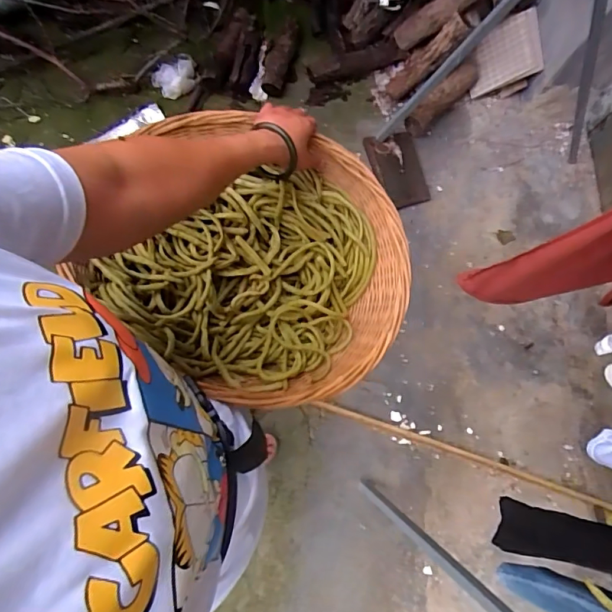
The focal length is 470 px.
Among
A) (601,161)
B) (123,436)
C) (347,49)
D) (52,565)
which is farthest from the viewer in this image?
(347,49)

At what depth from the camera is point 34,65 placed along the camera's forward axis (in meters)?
1.944

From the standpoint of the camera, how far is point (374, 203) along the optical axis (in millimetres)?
652

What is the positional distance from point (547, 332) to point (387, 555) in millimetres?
906

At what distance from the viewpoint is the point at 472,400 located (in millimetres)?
1506

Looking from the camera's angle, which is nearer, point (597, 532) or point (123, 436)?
point (123, 436)

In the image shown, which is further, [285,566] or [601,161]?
[601,161]

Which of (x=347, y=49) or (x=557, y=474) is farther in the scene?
(x=347, y=49)

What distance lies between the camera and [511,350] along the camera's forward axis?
5.121 ft

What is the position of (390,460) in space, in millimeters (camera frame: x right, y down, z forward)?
(262, 478, 1441)

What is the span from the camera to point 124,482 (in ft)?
0.788

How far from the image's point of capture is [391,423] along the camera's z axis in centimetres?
147.9

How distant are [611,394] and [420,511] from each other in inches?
28.18

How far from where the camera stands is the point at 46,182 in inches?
12.63

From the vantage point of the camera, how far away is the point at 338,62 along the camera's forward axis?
1.807 meters

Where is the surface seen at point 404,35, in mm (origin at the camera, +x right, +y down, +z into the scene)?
(361, -992, 1710)

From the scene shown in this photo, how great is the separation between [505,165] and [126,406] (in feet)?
5.825

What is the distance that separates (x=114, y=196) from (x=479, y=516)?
1426 mm

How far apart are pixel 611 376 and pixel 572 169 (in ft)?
3.587

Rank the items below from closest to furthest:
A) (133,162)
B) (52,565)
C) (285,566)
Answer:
(52,565) < (133,162) < (285,566)

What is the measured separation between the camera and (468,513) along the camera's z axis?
4.597 ft

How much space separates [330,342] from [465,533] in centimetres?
104.9

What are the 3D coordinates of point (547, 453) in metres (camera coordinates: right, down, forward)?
(0.767, 0.467, 1.477)
